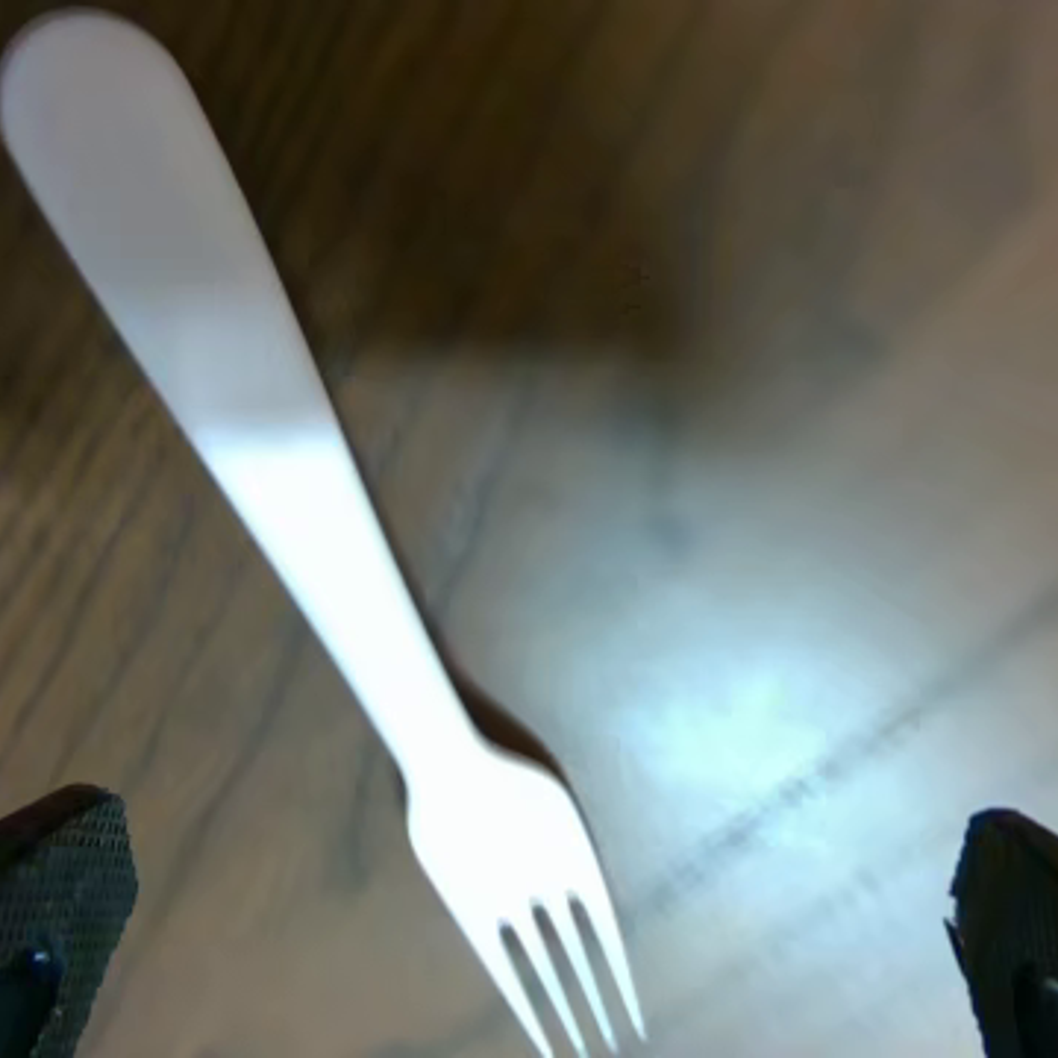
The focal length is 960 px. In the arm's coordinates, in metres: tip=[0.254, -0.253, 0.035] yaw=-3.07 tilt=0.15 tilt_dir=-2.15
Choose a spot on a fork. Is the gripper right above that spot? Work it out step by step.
Fork: at (104, 121)
Spot straight below the gripper: (506, 664)
Error right in the image ≈ -0.048 m
Error up in the image ≈ 0.073 m
Image right, in the arm's axes = (cos(yaw), sin(yaw)) = (cos(-3.07), sin(-3.07)) = (-0.997, -0.072)
Image up, in the arm's axes = (-sin(yaw), cos(yaw)) = (0.072, -0.997)
Move = error right · image right + error up · image up = -0.048 · (-0.997, -0.072) + 0.073 · (0.072, -0.997) = (0.053, -0.069) m
Goal = tip + move = (0.254, -0.253) + (0.053, -0.069) = (0.307, -0.322) m
Length of the move = √(0.053² + (-0.069)²) = 0.087 m
Lined up (within 0.02 m)? 0.087 ≥ 0.02, so no
